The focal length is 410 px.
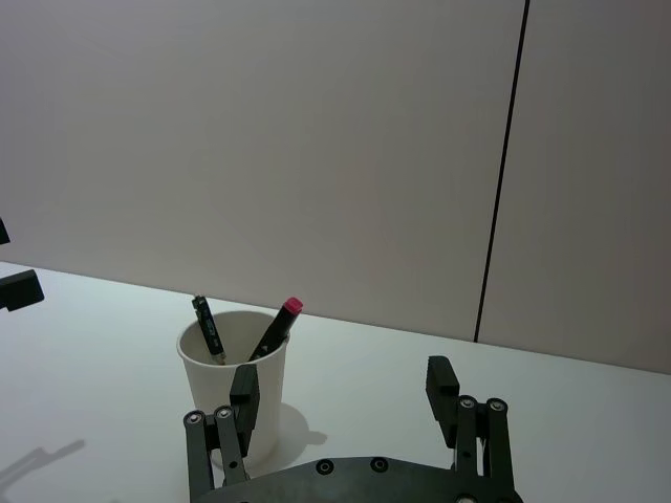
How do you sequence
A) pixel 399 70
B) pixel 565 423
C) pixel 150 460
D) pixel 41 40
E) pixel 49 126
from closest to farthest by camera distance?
1. pixel 150 460
2. pixel 565 423
3. pixel 399 70
4. pixel 41 40
5. pixel 49 126

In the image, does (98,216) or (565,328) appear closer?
(565,328)

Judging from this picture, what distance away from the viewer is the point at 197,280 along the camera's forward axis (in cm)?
63.9

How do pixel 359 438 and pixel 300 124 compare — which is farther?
pixel 300 124

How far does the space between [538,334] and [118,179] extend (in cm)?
62.0

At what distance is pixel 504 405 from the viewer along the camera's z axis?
0.145 metres

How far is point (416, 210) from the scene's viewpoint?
19.51 inches

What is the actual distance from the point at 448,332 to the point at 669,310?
23.9cm

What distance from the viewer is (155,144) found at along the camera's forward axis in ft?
1.888

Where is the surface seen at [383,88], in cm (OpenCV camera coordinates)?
(5.5, -18.2, 45.8)

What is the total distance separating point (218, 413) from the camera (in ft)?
0.468

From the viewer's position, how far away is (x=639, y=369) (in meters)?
0.480

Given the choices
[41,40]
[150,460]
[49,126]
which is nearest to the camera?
[150,460]

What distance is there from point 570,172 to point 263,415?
38.6 centimetres

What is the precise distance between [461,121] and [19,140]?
665mm

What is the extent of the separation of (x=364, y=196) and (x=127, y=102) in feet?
1.162

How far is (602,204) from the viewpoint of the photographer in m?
0.430

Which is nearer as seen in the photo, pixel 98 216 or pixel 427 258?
pixel 427 258

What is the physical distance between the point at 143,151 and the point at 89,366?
0.298 meters

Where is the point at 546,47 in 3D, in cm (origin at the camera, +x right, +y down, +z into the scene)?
(20.7, -19.9, 39.7)

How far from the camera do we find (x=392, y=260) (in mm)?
528

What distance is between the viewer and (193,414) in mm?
142

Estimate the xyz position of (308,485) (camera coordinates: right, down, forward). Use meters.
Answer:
(-0.006, 0.060, 0.105)
